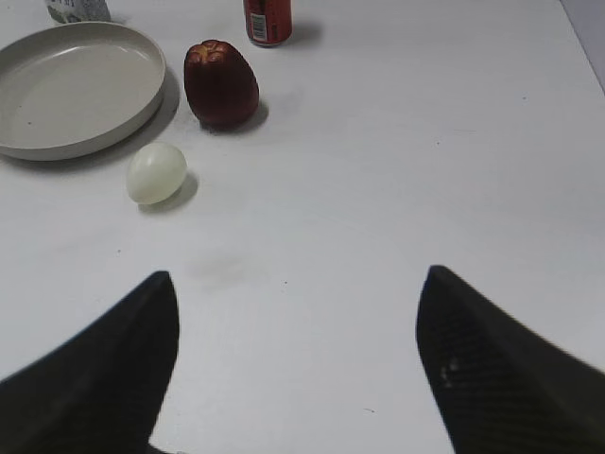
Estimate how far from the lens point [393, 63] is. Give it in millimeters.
around 477 mm
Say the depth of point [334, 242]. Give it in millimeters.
around 369 mm
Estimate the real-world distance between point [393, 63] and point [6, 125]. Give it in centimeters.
around 38.1 cm
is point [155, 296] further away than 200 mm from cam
no
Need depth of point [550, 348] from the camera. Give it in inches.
around 3.2 in
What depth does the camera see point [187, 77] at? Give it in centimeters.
around 39.9 cm
